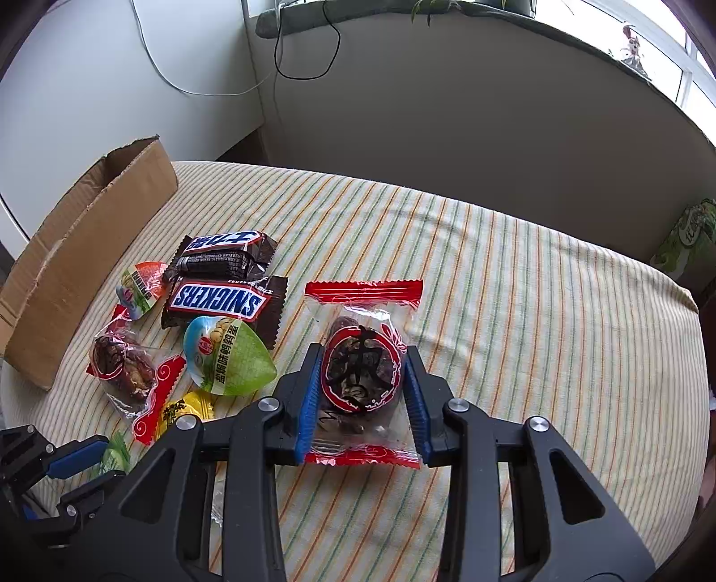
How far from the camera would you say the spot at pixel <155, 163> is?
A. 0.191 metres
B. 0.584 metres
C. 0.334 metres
A
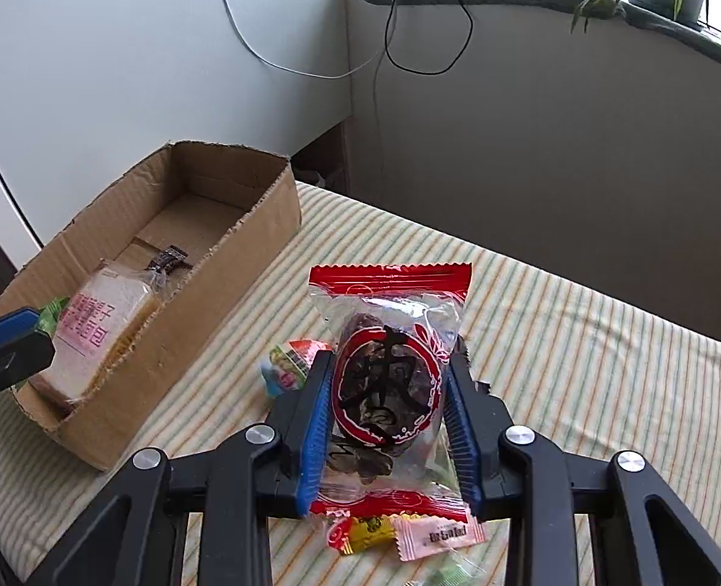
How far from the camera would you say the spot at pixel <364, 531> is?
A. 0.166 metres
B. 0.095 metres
A
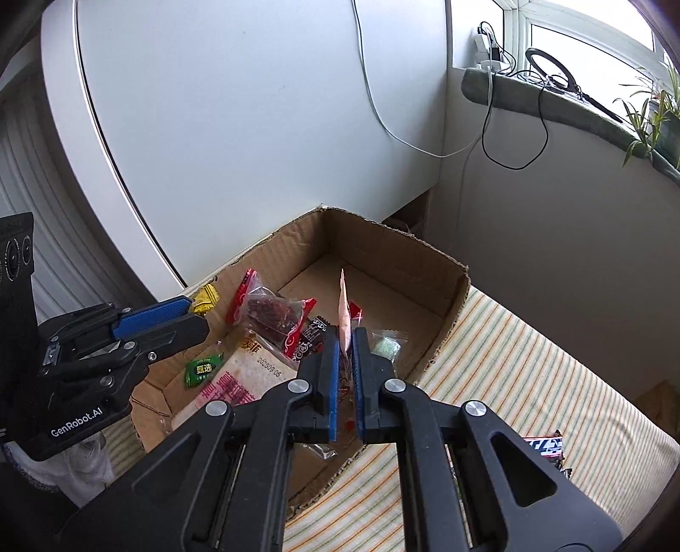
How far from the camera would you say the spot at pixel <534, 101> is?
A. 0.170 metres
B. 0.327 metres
B
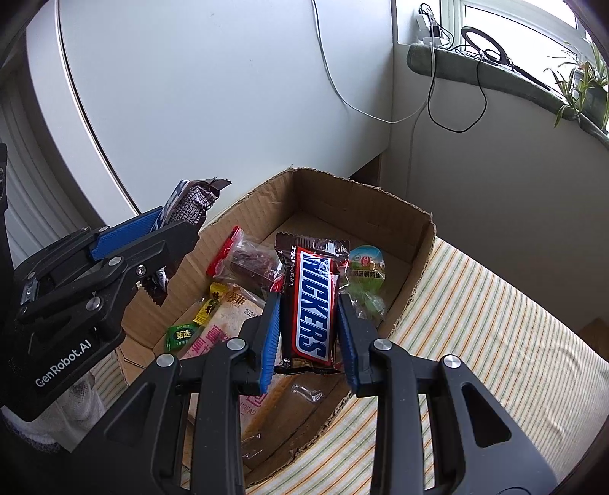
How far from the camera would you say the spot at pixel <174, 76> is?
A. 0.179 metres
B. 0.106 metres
A
